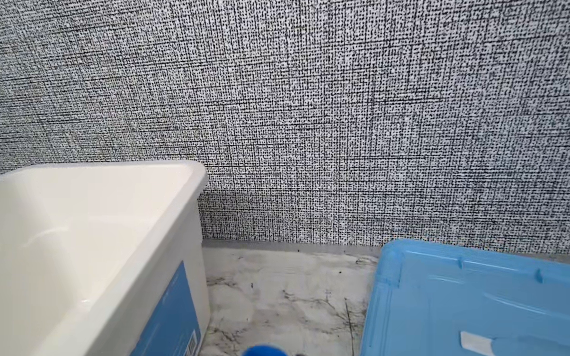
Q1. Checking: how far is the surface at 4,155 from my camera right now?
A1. approx. 52.2 centimeters

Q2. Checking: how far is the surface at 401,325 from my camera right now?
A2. approx. 32.7 centimeters

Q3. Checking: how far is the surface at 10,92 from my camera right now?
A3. approx. 46.7 centimeters

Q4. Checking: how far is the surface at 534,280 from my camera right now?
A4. approx. 37.1 centimeters

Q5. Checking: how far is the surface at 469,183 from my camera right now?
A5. approx. 42.5 centimeters

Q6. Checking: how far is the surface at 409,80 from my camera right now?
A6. approx. 38.7 centimeters

